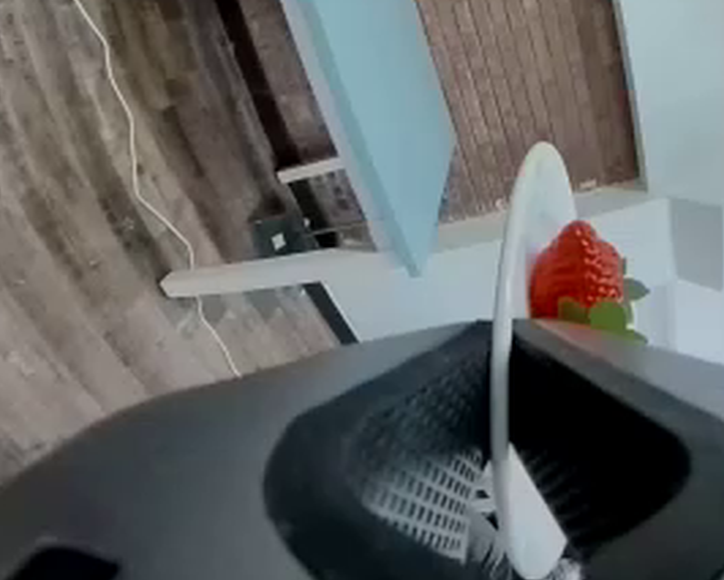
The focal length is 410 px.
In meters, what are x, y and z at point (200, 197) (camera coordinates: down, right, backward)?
(-0.191, -0.376, -0.966)

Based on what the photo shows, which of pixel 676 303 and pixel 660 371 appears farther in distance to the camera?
pixel 676 303

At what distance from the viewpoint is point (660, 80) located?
0.645m

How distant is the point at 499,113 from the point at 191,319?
86.8 cm

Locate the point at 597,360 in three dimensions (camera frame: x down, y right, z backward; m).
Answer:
(0.018, 0.048, -0.081)

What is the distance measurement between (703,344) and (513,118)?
0.930m

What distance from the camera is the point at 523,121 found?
87.9cm

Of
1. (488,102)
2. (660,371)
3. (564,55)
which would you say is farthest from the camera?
(488,102)

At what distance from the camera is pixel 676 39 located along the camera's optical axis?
1.832ft

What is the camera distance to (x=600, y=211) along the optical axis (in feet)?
3.282

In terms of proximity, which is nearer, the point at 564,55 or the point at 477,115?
the point at 564,55

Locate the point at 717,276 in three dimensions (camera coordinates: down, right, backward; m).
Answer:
(0.040, 0.944, -0.883)

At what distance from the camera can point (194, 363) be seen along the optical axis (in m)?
1.000

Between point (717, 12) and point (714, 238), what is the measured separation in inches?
23.53

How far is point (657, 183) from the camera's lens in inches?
32.49

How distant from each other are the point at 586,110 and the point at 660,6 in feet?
0.982

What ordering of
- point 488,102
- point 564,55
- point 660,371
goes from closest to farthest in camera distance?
point 660,371
point 564,55
point 488,102

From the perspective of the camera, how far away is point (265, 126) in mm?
1119

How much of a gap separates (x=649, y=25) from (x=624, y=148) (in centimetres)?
31.8

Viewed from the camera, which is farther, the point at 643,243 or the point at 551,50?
the point at 643,243

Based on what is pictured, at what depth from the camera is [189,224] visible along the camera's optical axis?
3.101 ft

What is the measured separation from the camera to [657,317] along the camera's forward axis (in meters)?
1.055

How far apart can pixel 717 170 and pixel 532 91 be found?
498 mm
